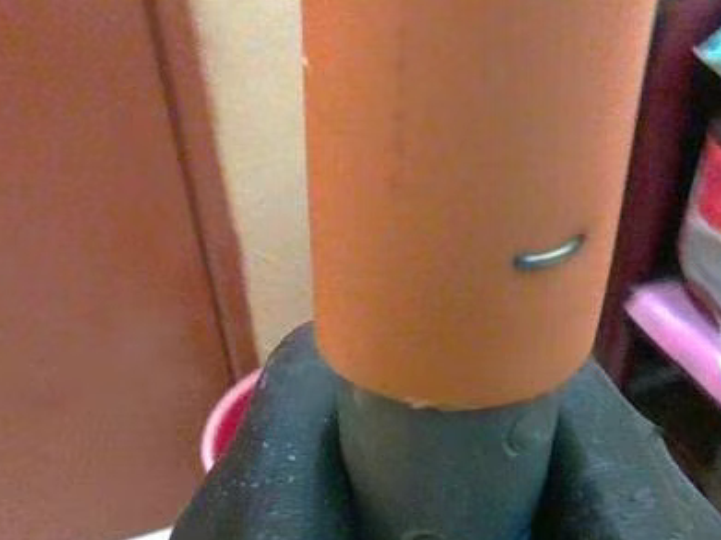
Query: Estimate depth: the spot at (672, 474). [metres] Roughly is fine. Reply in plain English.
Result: 0.06 metres, roughly.
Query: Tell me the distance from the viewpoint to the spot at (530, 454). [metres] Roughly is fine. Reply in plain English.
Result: The depth is 0.06 metres.
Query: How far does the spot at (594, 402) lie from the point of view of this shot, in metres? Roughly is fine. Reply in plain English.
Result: Roughly 0.07 metres from the viewpoint.
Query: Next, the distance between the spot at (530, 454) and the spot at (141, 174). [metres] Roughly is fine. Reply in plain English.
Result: About 0.79 metres.
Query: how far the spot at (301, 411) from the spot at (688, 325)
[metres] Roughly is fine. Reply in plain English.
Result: Roughly 0.84 metres.
